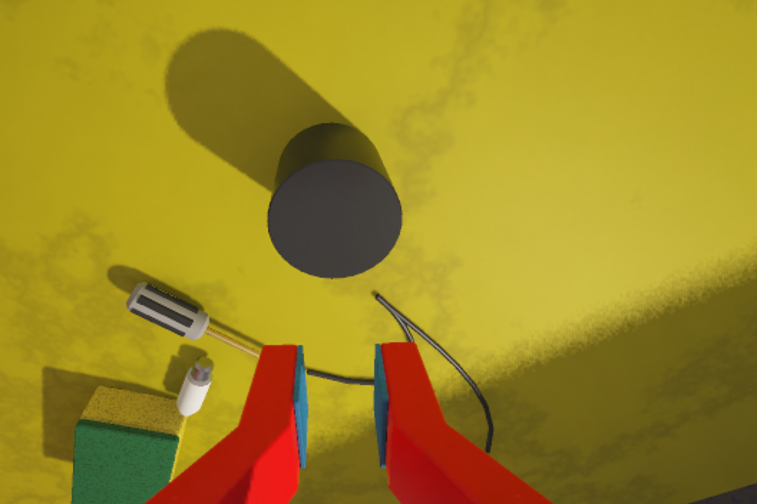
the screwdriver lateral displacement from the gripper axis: Left by 0.10 m
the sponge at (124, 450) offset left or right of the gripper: Left by 0.14 m
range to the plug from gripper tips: 0.21 m
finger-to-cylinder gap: 0.08 m
